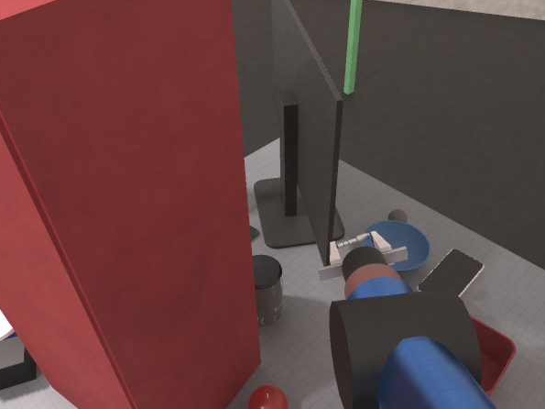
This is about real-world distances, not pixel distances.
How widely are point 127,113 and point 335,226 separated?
70.6 cm

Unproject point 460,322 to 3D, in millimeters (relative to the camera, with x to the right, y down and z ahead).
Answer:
(168, 105, 430)

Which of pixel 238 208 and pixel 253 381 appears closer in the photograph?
pixel 238 208

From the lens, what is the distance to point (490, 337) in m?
0.759

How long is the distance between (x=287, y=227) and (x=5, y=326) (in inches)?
21.33

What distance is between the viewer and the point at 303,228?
39.76 inches

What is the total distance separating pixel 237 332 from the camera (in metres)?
0.670

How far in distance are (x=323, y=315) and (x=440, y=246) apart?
0.972 ft

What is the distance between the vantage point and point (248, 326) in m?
0.695

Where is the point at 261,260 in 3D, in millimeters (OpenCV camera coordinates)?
(-18, 95, 814)

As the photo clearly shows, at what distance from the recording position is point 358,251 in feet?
1.976

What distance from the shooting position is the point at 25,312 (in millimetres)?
552

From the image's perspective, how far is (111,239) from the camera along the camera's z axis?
1.288 ft

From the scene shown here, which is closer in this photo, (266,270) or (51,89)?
(51,89)

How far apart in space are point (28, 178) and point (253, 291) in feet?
1.304

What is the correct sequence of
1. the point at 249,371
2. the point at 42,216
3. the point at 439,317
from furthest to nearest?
the point at 249,371 → the point at 439,317 → the point at 42,216

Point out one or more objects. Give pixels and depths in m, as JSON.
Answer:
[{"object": "phone", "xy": [452, 273], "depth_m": 0.911}, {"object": "can", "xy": [267, 289], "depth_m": 0.779}, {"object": "bowl", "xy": [399, 238], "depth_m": 0.983}, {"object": "box", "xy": [8, 364], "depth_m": 0.748}]

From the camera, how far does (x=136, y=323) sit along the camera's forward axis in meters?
0.463
